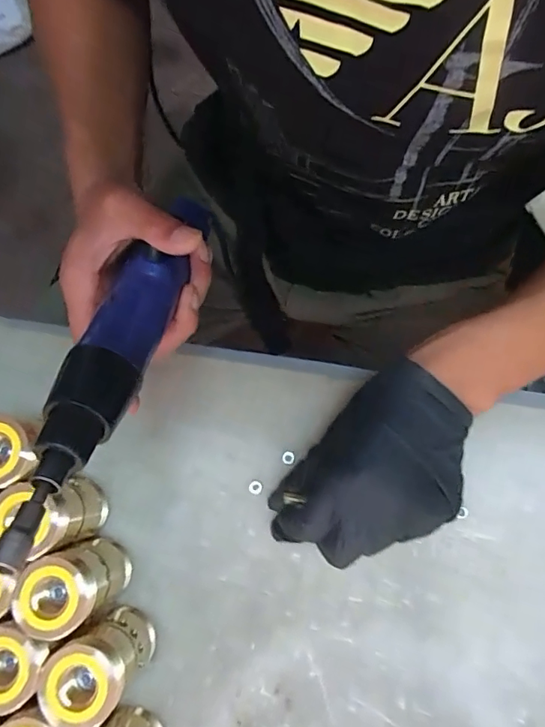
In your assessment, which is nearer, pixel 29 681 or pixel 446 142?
pixel 29 681

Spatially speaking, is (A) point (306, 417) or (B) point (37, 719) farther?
(A) point (306, 417)

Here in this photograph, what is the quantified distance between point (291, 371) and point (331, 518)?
12.4cm

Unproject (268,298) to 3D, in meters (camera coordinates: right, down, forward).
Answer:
(-0.005, -0.083, 0.628)

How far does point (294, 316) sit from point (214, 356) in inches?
6.73

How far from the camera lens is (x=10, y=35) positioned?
1.402 meters

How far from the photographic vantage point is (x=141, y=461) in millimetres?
339

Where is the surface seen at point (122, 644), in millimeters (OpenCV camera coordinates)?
(-83, 156, 272)

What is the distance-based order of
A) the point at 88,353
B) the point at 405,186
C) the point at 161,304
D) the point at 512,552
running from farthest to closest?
1. the point at 405,186
2. the point at 512,552
3. the point at 161,304
4. the point at 88,353

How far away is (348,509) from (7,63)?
66.24 inches

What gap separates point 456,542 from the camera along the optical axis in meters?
0.317

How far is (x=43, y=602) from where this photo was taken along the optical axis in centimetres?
25.8

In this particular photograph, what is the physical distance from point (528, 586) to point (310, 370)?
7.70 inches

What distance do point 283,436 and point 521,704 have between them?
21.7 cm

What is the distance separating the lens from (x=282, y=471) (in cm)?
32.9

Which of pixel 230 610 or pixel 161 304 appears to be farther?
pixel 230 610

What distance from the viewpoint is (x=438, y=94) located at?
10.29 inches

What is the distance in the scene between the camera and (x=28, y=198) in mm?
1493

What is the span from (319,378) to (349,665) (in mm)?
185

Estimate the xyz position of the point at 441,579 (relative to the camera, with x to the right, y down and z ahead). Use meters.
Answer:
(0.108, 0.138, 0.314)

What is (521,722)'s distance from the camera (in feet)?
0.983

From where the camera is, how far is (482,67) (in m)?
0.240

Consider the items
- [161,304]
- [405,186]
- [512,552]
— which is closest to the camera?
[161,304]
